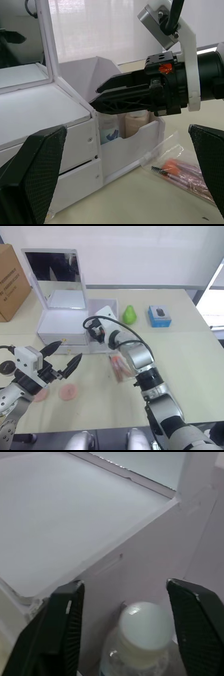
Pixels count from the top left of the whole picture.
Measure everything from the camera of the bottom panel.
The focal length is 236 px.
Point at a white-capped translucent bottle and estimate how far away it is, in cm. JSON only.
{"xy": [132, 653], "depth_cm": 10.8}
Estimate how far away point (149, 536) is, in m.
0.139
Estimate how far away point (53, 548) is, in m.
0.123
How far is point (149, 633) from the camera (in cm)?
10.4
